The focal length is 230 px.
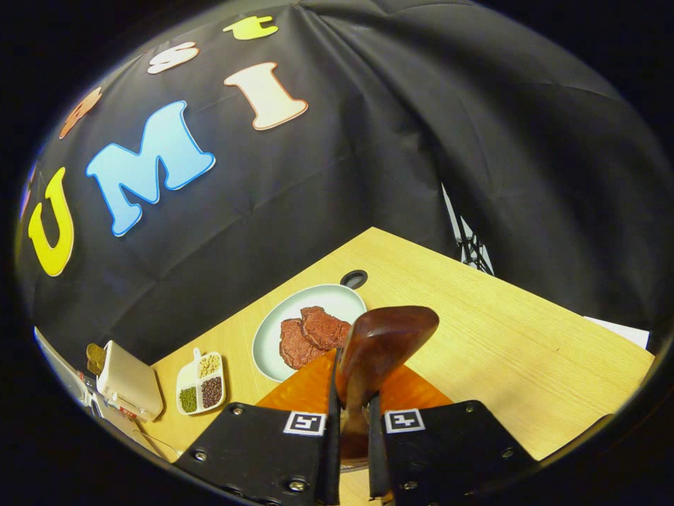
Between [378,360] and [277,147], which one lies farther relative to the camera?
[277,147]

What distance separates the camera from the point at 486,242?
585mm

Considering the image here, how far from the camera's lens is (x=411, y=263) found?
386 millimetres

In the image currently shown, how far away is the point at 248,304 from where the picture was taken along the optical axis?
0.58m

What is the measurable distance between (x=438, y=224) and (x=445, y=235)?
53mm

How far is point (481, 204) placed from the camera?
0.51m

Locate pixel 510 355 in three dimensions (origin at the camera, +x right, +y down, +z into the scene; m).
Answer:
(0.185, 0.126, 0.165)

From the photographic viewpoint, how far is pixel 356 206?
635 millimetres

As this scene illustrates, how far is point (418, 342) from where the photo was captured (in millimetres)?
66

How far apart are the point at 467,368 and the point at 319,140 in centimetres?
64.2

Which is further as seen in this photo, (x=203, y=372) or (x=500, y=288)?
(x=203, y=372)

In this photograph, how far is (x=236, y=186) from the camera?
0.51 meters

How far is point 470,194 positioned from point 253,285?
663mm

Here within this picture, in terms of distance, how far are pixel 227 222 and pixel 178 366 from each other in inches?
16.95

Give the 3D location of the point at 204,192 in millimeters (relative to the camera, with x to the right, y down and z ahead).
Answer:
(-335, -171, 481)

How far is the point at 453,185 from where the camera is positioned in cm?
57.7

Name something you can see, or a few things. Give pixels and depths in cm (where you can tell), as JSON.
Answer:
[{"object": "pale plate", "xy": [273, 329], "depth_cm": 36.3}, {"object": "toaster", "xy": [128, 390]}, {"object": "wooden spoon", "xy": [379, 351], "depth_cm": 7.0}, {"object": "wooden table", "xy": [519, 351], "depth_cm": 16.2}]

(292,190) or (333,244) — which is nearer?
(292,190)
